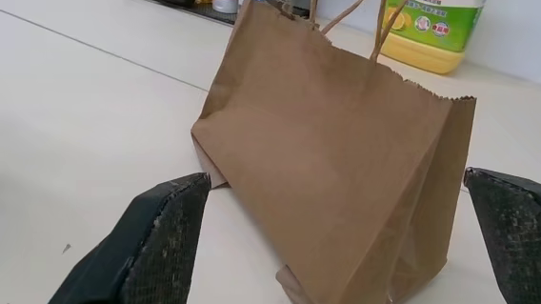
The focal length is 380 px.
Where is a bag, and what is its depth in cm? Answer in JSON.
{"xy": [328, 208], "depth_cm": 20.9}
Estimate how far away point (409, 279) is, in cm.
22.2
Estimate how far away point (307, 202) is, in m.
0.222
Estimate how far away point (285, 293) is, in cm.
23.0
